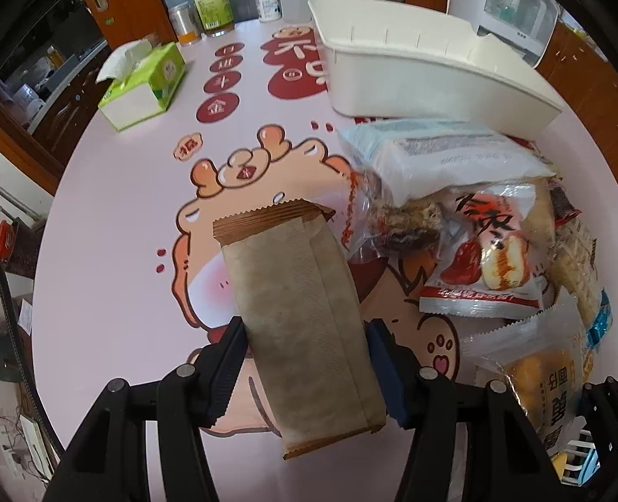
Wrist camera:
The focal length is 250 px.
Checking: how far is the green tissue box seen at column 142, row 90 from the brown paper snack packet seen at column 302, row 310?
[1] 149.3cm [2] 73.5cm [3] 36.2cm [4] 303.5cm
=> 3
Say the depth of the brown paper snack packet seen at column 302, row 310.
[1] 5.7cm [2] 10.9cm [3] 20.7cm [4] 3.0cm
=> 2
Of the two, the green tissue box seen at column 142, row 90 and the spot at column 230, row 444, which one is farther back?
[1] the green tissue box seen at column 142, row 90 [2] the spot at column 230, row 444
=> 1
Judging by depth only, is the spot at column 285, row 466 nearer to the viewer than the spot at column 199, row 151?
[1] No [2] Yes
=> 2
